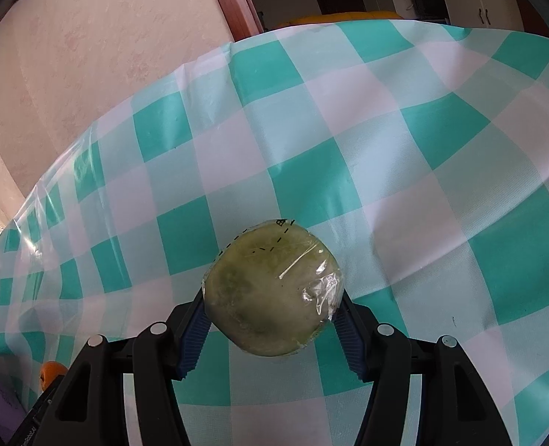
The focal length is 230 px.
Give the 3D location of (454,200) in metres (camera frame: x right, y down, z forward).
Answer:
(0.099, -0.013, 0.097)

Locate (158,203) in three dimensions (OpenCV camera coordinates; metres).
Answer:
(-0.108, -0.019, 0.194)

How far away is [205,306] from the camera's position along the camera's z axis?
0.315 feet

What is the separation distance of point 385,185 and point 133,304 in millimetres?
247

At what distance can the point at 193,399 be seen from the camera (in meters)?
0.111

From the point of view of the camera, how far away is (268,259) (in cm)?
9.2

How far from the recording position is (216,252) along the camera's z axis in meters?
0.179

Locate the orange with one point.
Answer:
[50,372]

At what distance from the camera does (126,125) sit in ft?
0.610

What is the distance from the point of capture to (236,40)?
40.1 cm

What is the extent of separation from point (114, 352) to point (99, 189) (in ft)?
0.688

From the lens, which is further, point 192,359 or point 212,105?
point 212,105

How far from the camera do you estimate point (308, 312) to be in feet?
0.282

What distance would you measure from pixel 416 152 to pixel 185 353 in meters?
0.175

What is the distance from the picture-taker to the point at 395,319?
4.57 inches

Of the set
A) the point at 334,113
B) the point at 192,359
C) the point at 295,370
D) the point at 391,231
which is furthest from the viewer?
the point at 334,113

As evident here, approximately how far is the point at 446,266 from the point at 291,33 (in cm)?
22.1

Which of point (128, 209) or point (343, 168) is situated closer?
point (343, 168)
